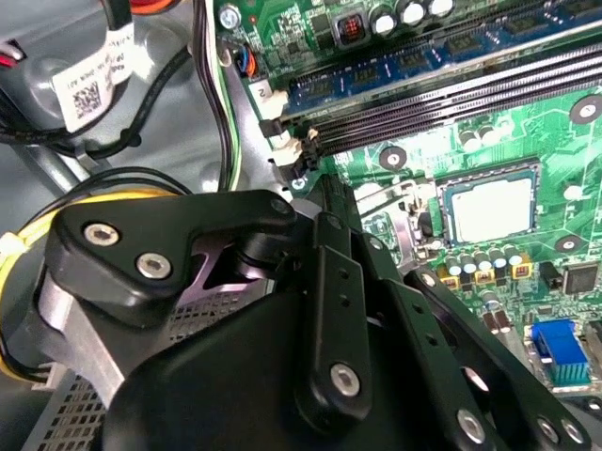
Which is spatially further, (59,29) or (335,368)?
(59,29)

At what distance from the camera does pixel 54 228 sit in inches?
2.73

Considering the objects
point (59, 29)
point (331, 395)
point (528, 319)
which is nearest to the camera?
point (331, 395)

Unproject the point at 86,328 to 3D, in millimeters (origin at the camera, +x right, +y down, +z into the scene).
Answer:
(-40, 20, 69)

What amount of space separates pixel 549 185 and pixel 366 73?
0.350ft

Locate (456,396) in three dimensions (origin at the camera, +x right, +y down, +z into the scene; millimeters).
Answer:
(30, 33, 71)

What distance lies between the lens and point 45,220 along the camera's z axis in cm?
10.6

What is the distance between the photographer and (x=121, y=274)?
6.7cm

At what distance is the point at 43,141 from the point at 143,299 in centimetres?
6.5

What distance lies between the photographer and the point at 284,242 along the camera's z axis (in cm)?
10.9

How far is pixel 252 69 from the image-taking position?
12.8 cm

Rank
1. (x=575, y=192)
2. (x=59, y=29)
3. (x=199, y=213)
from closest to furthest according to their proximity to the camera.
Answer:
(x=199, y=213)
(x=59, y=29)
(x=575, y=192)

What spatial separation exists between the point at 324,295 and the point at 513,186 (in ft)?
0.40

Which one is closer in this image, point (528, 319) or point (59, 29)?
point (59, 29)

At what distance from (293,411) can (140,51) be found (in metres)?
0.15

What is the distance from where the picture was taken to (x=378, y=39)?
0.13 metres

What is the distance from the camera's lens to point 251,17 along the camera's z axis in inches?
5.07

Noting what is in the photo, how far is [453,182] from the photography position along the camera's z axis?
16.5 centimetres

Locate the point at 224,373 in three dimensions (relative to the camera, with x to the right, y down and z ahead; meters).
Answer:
(-0.013, 0.025, 0.062)

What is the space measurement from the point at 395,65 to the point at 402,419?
0.10 metres

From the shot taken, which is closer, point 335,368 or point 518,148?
point 335,368

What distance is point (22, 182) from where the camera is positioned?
0.17 metres

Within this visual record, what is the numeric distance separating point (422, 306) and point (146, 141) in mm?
144
